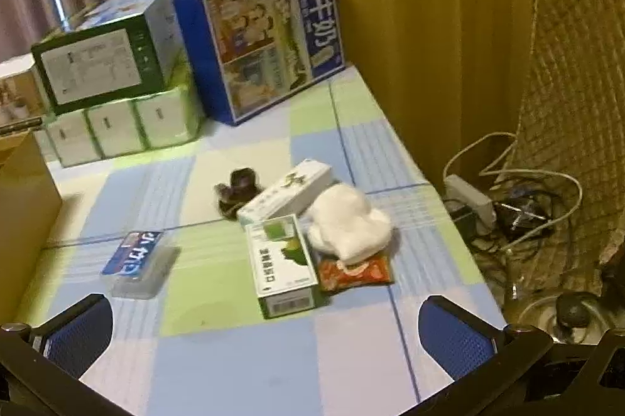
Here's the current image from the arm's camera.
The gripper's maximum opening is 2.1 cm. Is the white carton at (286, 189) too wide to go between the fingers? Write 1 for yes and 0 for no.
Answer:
1
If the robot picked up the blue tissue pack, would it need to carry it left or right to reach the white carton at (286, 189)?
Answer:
Right.
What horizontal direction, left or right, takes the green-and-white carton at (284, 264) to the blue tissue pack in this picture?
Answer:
Left.
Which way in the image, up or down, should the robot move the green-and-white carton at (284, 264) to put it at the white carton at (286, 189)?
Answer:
Up.
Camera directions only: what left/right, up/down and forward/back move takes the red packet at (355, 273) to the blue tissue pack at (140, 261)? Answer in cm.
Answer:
21.9 cm to the left; 0.3 cm up; 5.4 cm forward.
